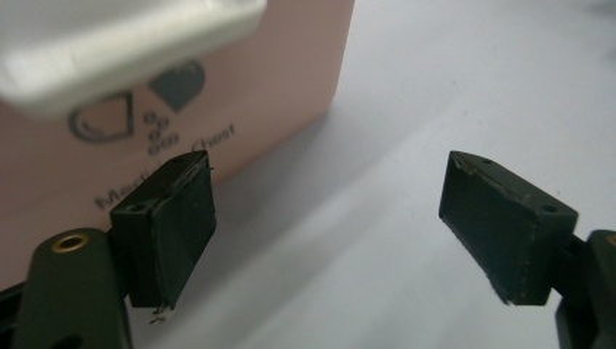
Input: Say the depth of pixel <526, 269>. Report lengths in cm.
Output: The depth is 6.9 centimetres.
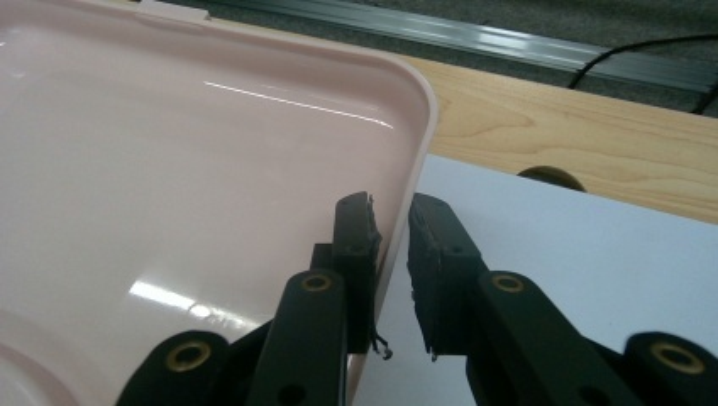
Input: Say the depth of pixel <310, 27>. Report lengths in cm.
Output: The depth is 109.0 centimetres.
